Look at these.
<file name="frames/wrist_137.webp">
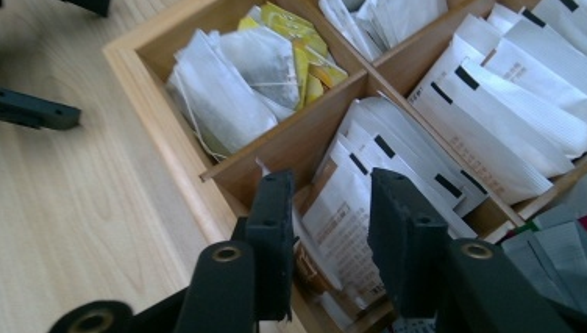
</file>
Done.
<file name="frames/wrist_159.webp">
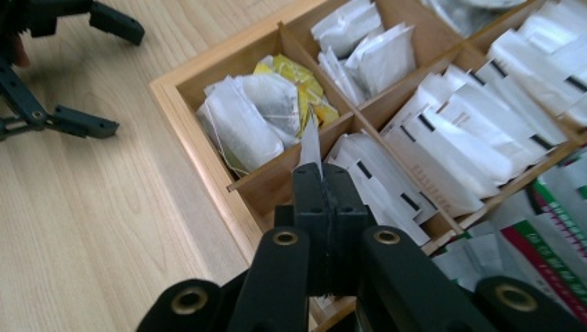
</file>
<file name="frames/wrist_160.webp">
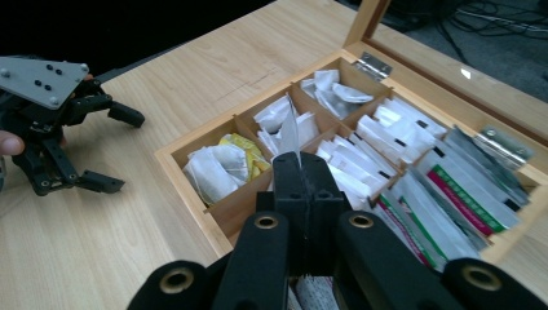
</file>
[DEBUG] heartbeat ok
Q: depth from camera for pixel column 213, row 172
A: Around 23.4 cm.
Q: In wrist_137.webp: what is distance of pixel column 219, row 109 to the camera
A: 13.7 cm from the camera.
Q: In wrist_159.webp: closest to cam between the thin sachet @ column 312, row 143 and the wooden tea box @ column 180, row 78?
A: The thin sachet is in front.
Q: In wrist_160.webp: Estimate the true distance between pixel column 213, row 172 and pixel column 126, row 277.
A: That's roughly 13.3 cm.
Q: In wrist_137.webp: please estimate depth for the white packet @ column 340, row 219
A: Close to 13.3 cm.
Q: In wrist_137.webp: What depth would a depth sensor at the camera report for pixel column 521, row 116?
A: Its depth is about 10.8 cm.
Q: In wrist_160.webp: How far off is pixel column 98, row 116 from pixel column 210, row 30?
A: About 29.9 cm apart.
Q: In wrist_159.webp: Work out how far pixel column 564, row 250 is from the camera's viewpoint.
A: Around 10.6 cm.
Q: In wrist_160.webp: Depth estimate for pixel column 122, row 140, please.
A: Close to 35.3 cm.
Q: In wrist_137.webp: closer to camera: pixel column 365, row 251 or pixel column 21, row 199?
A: Closer: pixel column 365, row 251
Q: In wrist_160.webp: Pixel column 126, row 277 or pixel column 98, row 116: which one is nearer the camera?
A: It looks like pixel column 126, row 277 is nearer.
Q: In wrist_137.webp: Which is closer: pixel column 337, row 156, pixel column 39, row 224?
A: Pixel column 337, row 156.
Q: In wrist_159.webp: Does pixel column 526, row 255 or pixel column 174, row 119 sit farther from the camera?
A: Pixel column 174, row 119 is further.
